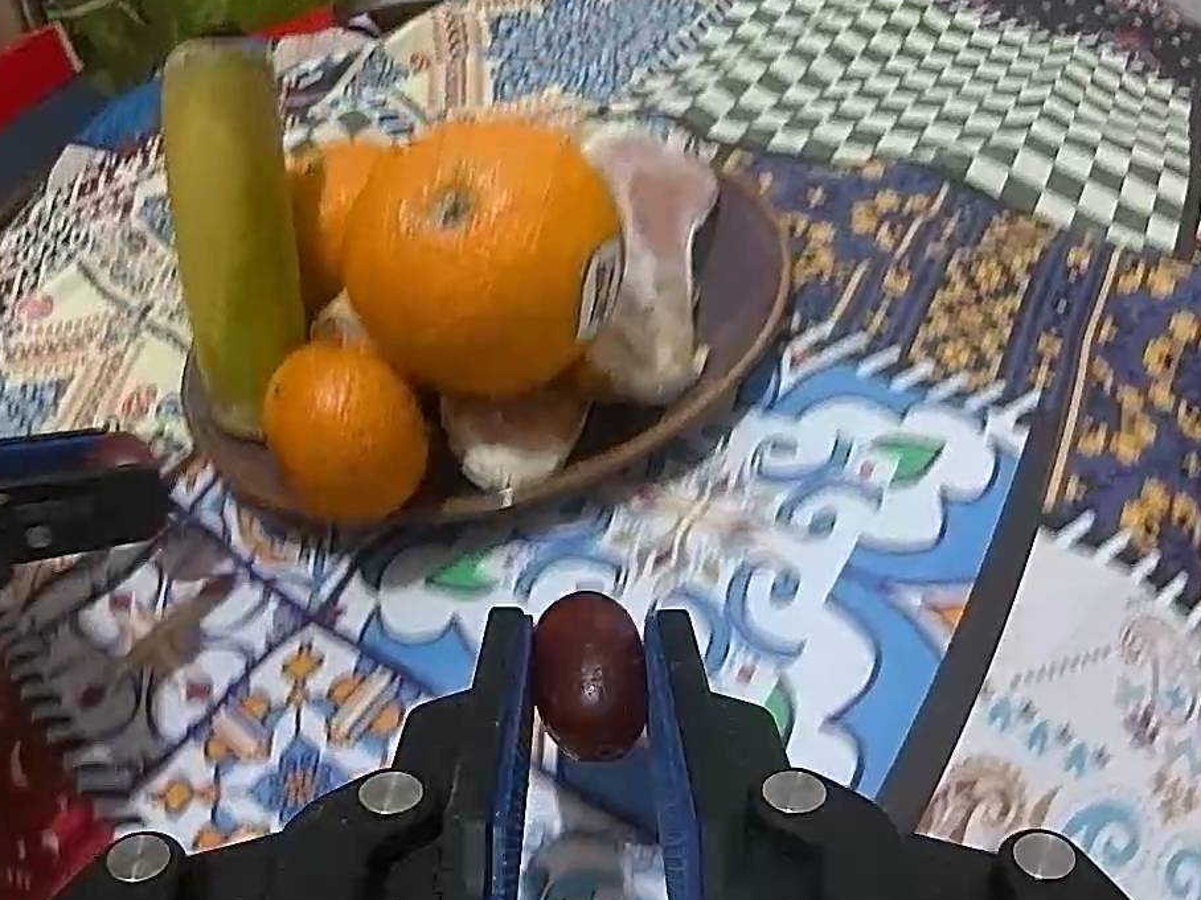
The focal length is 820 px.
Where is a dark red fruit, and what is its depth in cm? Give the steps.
Location: (590, 658)
Edges: (581, 592), (594, 760)
Apparent size = sqrt((594 - 581)^2 + (760 - 592)^2) = 169 px
Real size: about 2.6 cm
Distance from the camera = focal length * real size / apparent size = 820 * 2.6 / 169 = 12.6 cm
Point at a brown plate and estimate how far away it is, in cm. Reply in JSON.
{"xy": [745, 264], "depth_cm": 22.9}
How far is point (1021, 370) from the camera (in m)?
0.196
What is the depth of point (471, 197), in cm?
15.7
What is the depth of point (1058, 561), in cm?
15.6
